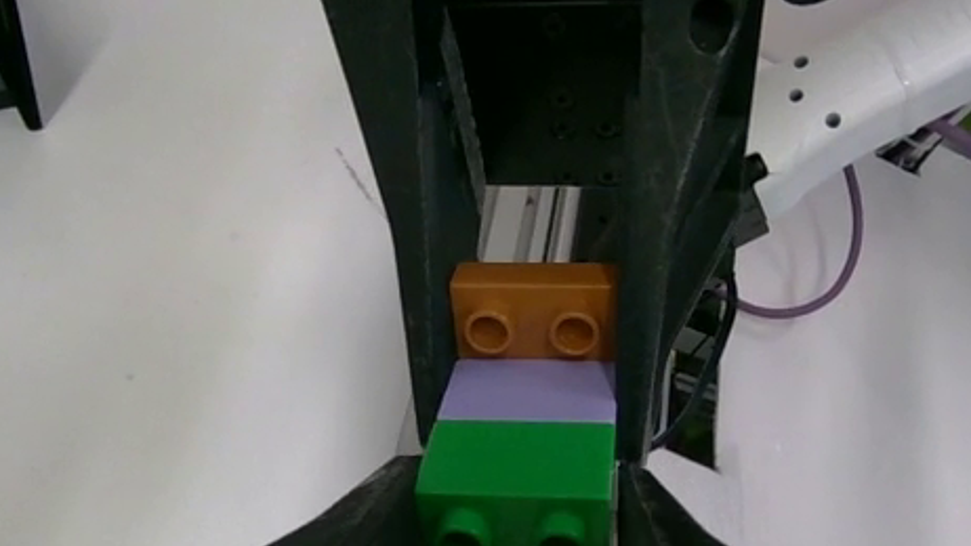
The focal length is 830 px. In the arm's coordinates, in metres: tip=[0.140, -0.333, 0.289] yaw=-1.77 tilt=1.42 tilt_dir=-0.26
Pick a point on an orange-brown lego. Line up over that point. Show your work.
Orange-brown lego: pixel (515, 309)
Going straight down, the gripper lands at: (517, 482)
Offset right in the image ~ -0.004 m
Offset up in the image ~ 0.031 m
Image right, in the arm's axes = (cos(yaw), sin(yaw)) = (cos(-1.77), sin(-1.77)) = (-0.198, -0.980)
Image up, in the arm's axes = (-sin(yaw), cos(yaw)) = (0.980, -0.198)
Move = offset right * image right + offset up * image up = -0.004 * (-0.198, -0.980) + 0.031 * (0.980, -0.198) = (0.031, -0.002) m
Goal = tip + move = (0.140, -0.333) + (0.031, -0.002) = (0.171, -0.335) m
Length of the move = sqrt(0.031**2 + (-0.002)**2) = 0.031 m
Lined up before the move (within 0.02 m)? 0.031 >= 0.02, so no
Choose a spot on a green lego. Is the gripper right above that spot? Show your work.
Green lego: pixel (511, 492)
Going straight down, the gripper lands at: (517, 482)
Offset right in the image ~ -0.005 m
Offset up in the image ~ -0.009 m
Image right, in the arm's axes = (cos(yaw), sin(yaw)) = (cos(-1.77), sin(-1.77)) = (-0.198, -0.980)
Image up, in the arm's axes = (-sin(yaw), cos(yaw)) = (0.980, -0.198)
Move = offset right * image right + offset up * image up = -0.005 * (-0.198, -0.980) + (-0.009) * (0.980, -0.198) = (-0.008, 0.007) m
Goal = tip + move = (0.140, -0.333) + (-0.008, 0.007) = (0.132, -0.326) m
Length of the move = sqrt((-0.008)**2 + 0.007**2) = 0.011 m
Lined up (within 0.02 m)? 0.011 < 0.02, so yes
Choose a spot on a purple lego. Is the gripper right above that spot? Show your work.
Purple lego: pixel (488, 387)
Going straight down, the gripper lands at: (517, 482)
Offset right in the image ~ -0.007 m
Offset up in the image ~ 0.017 m
Image right, in the arm's axes = (cos(yaw), sin(yaw)) = (cos(-1.77), sin(-1.77)) = (-0.198, -0.980)
Image up, in the arm's axes = (-sin(yaw), cos(yaw)) = (0.980, -0.198)
Move = offset right * image right + offset up * image up = -0.007 * (-0.198, -0.980) + 0.017 * (0.980, -0.198) = (0.018, 0.003) m
Goal = tip + move = (0.140, -0.333) + (0.018, 0.003) = (0.158, -0.330) m
Length of the move = sqrt(0.018**2 + 0.003**2) = 0.018 m
Lined up (within 0.02 m)? 0.018 < 0.02, so yes
